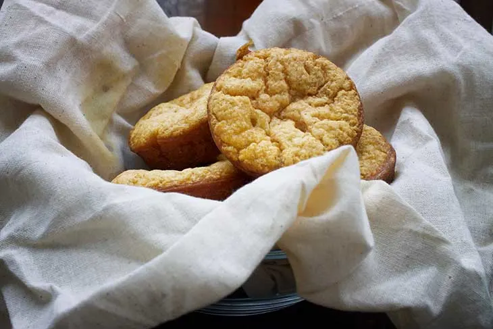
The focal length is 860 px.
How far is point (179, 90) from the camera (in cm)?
46.6
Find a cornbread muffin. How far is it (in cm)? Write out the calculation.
Pixel: (281, 109)
Opposite edges: (209, 118), (360, 100)
Size in the image = √((360 - 209)² + (118 - 100)²) = 152 px
Real size ≈ 7.0 cm
Depth = focal length × real size / size in the image = 860 × 7.0 / 152 = 39.6 cm
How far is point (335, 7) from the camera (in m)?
0.469
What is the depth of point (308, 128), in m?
0.391
